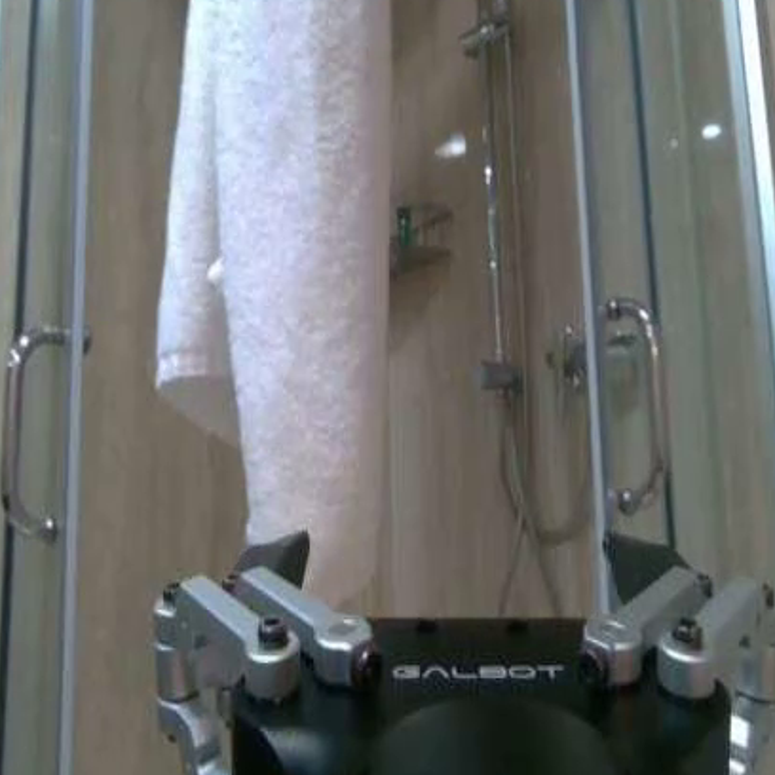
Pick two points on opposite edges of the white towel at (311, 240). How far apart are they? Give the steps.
Actual size ≈ 10.7 cm
Edge pixels: (222, 242), (387, 240)
Apparent size = sqrt((387 - 222)^2 + (242 - 240)^2) = 165 px
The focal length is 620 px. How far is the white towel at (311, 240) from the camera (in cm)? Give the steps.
Depth = focal length * actual size / apparent size = 620 * 10.7 / 165 = 40.2 cm
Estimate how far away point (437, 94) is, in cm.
137.3
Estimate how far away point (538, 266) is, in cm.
114.2
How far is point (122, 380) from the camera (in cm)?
103.4
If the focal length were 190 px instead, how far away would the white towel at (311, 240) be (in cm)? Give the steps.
Depth = focal length * actual size / apparent size = 190 * 10.7 / 165 = 12.3 cm
